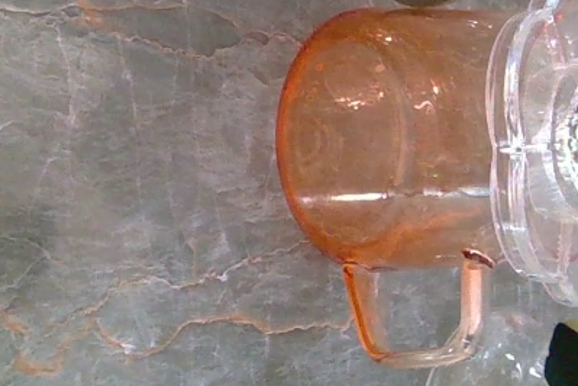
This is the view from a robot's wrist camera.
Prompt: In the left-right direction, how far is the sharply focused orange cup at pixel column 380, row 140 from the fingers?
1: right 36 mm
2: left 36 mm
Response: 1

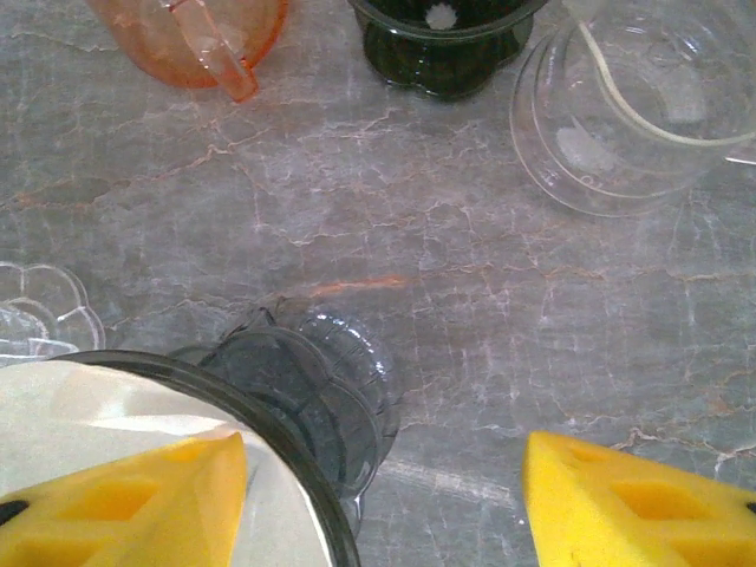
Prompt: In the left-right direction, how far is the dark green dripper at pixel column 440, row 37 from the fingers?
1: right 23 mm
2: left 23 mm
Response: 1

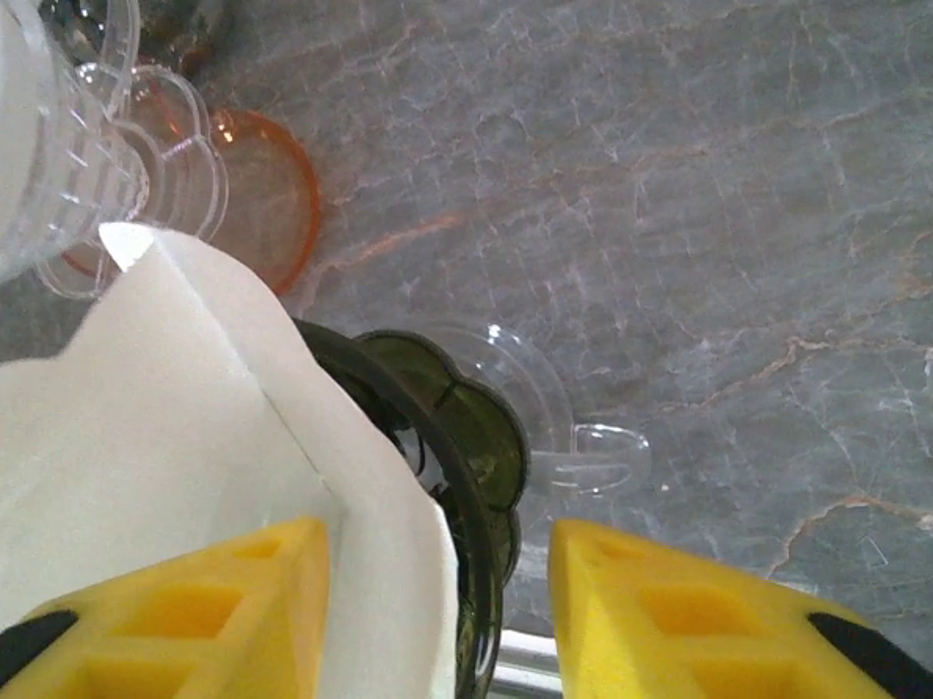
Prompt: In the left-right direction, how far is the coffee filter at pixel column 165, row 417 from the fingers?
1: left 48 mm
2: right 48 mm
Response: 1

